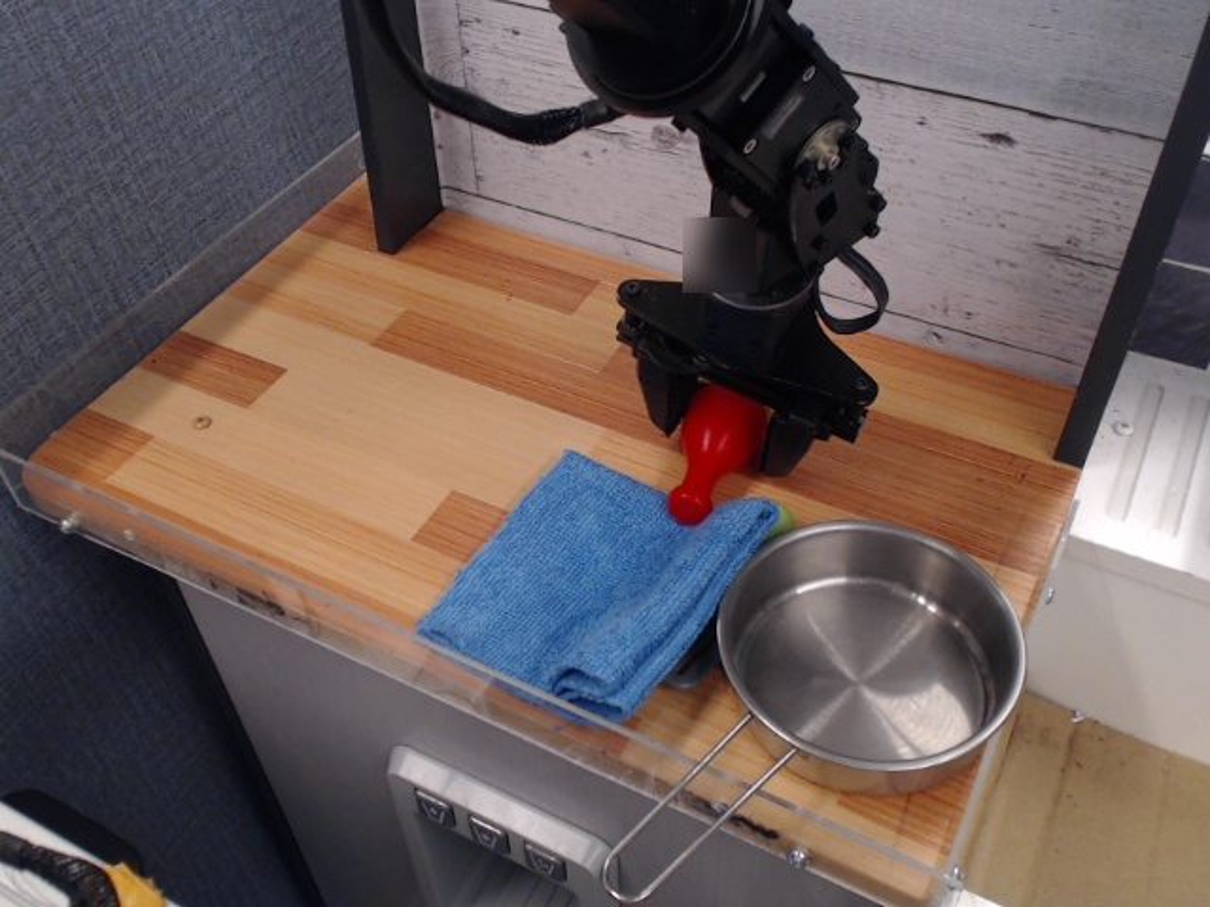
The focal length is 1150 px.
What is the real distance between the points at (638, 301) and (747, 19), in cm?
18.8
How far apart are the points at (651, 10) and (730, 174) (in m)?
0.13
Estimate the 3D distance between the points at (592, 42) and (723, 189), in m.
0.10
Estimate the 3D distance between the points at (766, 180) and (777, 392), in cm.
13.0
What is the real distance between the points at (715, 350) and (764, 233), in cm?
7.5
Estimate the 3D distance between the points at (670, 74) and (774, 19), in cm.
4.2
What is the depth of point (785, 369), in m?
0.41
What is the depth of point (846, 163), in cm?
32.6
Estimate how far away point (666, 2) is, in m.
0.23
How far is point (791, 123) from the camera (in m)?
0.30
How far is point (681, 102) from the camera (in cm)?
25.7
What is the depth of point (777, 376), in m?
0.41
